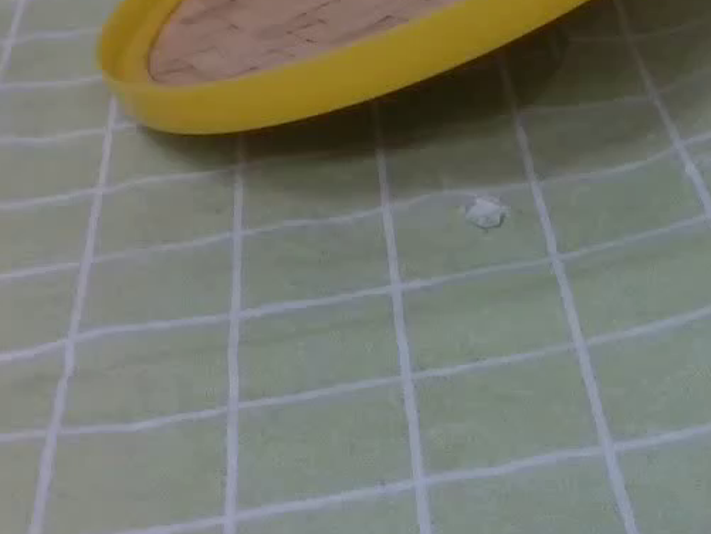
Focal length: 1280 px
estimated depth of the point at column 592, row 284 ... 36 cm
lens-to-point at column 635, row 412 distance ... 32 cm
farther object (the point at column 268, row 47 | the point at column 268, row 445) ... The point at column 268, row 47
